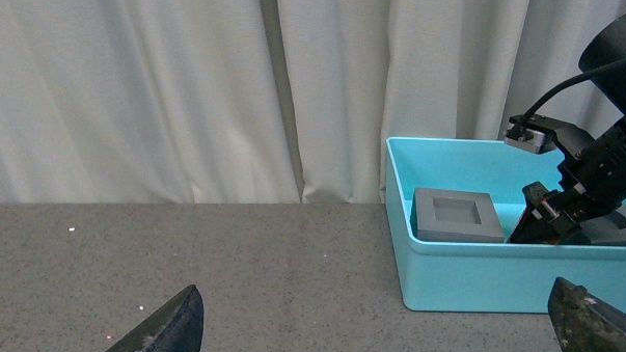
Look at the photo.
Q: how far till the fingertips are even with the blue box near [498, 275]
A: About 9.7in
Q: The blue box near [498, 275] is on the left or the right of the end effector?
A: Right
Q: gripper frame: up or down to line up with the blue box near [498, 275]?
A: Down
